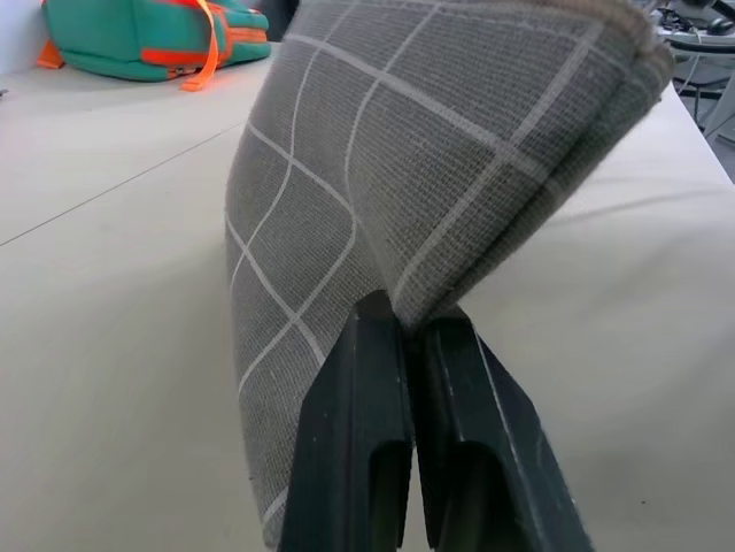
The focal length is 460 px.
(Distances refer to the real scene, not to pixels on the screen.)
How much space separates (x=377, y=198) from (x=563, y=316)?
142 millimetres

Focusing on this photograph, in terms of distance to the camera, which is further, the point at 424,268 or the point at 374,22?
the point at 374,22

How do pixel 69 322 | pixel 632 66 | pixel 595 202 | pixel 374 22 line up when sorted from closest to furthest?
pixel 632 66, pixel 374 22, pixel 69 322, pixel 595 202

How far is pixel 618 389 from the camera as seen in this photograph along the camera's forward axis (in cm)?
16.3

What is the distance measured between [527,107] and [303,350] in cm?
7.3

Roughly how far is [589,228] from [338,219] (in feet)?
0.660

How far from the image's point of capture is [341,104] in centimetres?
10.9

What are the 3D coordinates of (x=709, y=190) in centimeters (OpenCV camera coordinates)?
(23.4, -6.0, 30.3)

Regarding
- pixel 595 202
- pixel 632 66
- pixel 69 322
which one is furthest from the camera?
pixel 595 202

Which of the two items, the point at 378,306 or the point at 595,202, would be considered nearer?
the point at 378,306

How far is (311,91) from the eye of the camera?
12.9cm

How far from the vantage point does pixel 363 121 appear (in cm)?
9.7

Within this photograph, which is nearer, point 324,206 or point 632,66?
point 632,66

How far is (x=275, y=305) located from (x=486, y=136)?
80 millimetres

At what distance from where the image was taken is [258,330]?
0.132 meters

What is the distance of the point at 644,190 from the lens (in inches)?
11.91

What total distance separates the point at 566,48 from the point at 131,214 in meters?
0.271

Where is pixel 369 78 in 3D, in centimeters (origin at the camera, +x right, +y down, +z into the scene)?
(0.1, -4.5, 10.0)

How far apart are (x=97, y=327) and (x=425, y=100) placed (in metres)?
0.174

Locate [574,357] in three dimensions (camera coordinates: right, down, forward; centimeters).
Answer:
(8.2, 3.1, 17.6)

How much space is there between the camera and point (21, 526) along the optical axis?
0.404ft

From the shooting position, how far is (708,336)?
0.610 feet

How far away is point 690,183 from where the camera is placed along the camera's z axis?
1.027 ft
